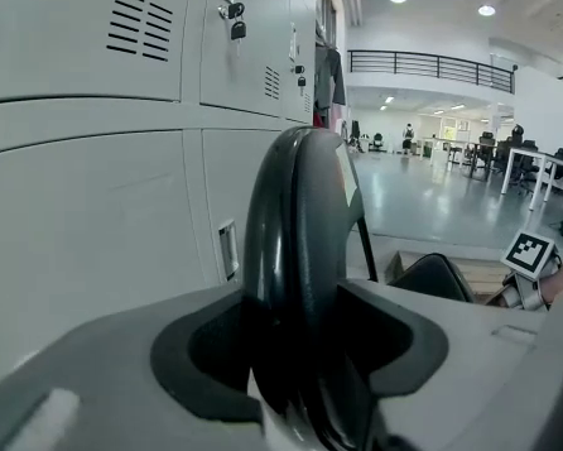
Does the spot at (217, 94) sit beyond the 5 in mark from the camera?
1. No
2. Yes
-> 2
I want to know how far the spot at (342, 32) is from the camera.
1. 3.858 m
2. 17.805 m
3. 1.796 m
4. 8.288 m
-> 1
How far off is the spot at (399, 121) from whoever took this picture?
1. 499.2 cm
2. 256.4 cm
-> 1
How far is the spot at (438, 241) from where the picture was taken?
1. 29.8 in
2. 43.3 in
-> 2
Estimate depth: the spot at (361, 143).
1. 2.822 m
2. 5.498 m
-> 2
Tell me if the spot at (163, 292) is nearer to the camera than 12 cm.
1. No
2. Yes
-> 1
